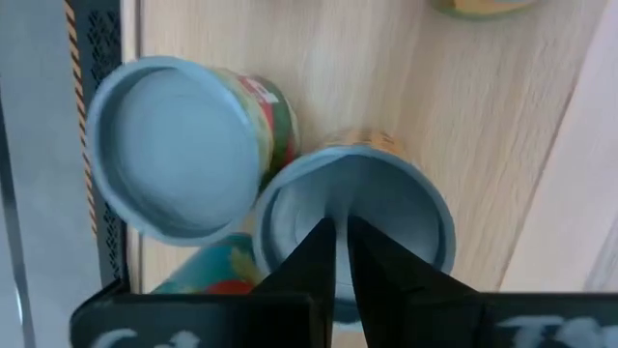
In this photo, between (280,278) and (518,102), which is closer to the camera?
(280,278)

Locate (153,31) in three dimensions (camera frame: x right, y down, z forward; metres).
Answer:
(-0.080, -0.073, 0.156)

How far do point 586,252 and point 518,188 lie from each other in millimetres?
87

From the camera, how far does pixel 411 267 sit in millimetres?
69

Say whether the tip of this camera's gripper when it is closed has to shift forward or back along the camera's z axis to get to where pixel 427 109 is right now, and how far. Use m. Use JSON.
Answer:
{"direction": "forward", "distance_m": 0.031}

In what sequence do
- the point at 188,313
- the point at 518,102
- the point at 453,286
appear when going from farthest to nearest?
the point at 518,102 > the point at 453,286 > the point at 188,313

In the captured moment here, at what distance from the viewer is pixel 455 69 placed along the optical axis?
0.441 feet

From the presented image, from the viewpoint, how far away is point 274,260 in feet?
0.37

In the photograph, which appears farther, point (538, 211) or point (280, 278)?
point (538, 211)

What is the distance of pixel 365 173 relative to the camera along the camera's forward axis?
10.2cm

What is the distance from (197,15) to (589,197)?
23.3 centimetres

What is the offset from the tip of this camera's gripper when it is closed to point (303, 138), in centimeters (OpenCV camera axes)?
(-1.4, -3.8, 4.6)

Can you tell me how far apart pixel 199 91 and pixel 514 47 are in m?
0.13

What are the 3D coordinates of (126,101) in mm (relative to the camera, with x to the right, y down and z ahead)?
(-68, -27, 112)

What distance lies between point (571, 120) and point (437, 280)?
0.17 m

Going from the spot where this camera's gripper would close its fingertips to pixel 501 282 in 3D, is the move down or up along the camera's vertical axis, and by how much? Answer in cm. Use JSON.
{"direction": "down", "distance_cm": 4.9}

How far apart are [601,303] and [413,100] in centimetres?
11.7

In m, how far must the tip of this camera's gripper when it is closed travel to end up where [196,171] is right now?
0.06

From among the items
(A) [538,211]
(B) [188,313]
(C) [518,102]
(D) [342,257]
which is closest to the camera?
(B) [188,313]

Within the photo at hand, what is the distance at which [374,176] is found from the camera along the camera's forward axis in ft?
0.33

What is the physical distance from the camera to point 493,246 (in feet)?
0.50

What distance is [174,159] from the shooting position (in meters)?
0.12

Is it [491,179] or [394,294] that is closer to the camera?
[394,294]

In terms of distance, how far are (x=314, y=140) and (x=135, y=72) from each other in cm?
8.1

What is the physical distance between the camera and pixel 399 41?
0.14 meters

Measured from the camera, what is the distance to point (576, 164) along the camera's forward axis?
0.568 feet

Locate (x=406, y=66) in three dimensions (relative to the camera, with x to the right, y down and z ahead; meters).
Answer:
(0.041, -0.049, 0.138)
